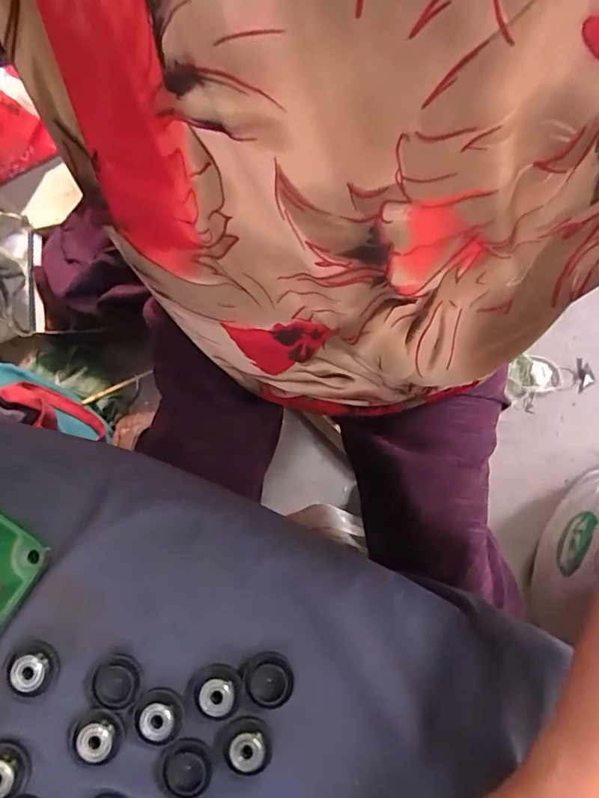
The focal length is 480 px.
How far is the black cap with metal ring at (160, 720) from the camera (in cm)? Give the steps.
Edges: (157, 688), (157, 746)
True size ≈ 3.7 cm
Size in the image = 746 - 688 = 58 px
Distance = focal length * true size / size in the image = 480 * 3.7 / 58 = 30.6 cm
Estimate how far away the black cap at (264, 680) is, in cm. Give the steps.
Edges: (268, 652), (268, 709)
True size ≈ 3.7 cm
Size in the image = 709 - 652 = 57 px
Distance = focal length * true size / size in the image = 480 * 3.7 / 57 = 31.2 cm
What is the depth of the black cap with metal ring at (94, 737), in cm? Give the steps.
Edges: (97, 709), (97, 766)
True size ≈ 3.7 cm
Size in the image = 766 - 709 = 57 px
Distance = focal length * true size / size in the image = 480 * 3.7 / 57 = 31.2 cm
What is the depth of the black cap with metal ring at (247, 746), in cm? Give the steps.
Edges: (246, 717), (246, 776)
True size ≈ 3.8 cm
Size in the image = 776 - 717 = 59 px
Distance = focal length * true size / size in the image = 480 * 3.8 / 59 = 30.9 cm
